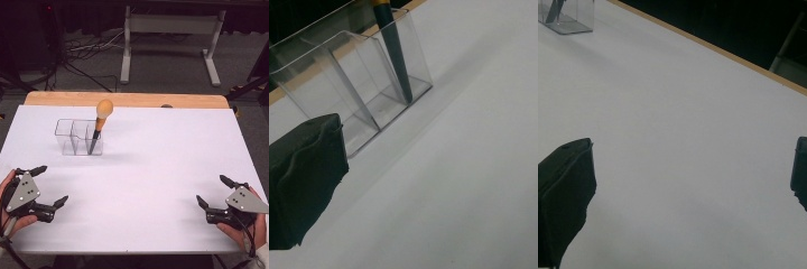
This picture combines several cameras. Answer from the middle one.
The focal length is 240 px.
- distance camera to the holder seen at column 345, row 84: 215 mm
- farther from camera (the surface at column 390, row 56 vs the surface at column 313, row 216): the surface at column 390, row 56
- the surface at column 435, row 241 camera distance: 160 mm
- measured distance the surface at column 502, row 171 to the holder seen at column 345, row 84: 147 mm
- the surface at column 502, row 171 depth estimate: 174 mm
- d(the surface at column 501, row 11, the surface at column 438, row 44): 114 mm
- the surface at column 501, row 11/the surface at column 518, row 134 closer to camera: the surface at column 518, row 134
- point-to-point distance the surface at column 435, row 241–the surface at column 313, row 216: 106 mm
